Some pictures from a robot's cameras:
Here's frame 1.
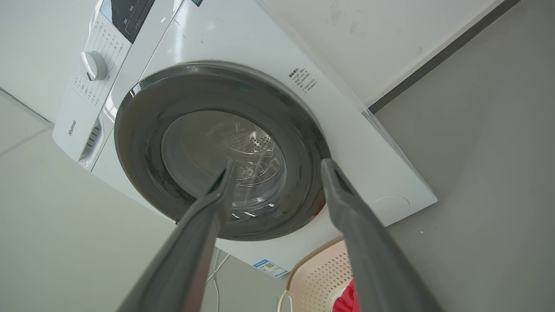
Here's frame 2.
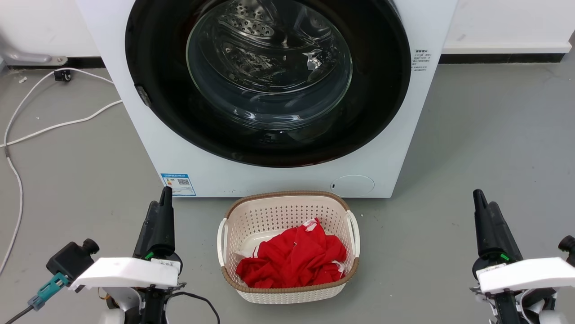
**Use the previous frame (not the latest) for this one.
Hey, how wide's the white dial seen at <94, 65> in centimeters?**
4.3

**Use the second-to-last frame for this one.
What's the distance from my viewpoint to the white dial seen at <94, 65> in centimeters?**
39.8

